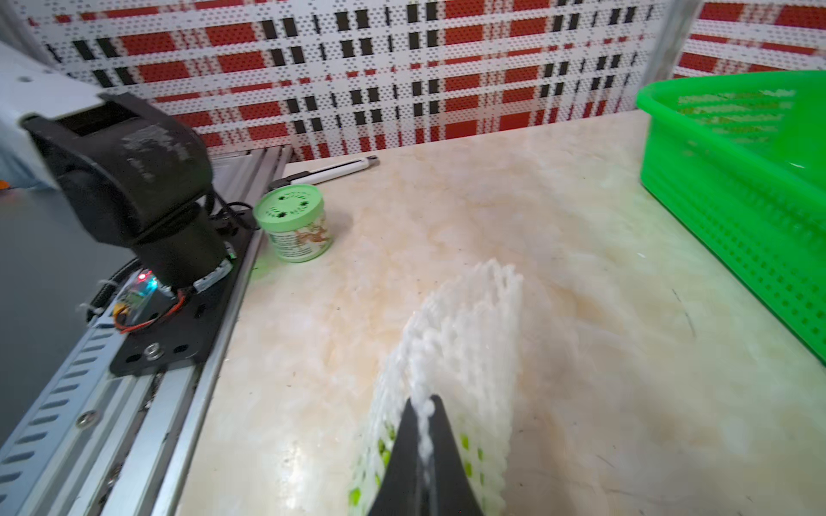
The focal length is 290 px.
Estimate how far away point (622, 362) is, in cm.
21.1
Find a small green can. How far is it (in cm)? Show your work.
Location: (291, 216)
Edges: (279, 188), (313, 257)
Apparent size = √((313 − 279)² + (257 − 188)²) = 77 px
Actual size ≈ 8.2 cm
Distance from the camera = focal length × actual size ÷ apparent size = 290 × 8.2 ÷ 77 = 30.9 cm
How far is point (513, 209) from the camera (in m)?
0.352
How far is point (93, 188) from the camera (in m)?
0.184
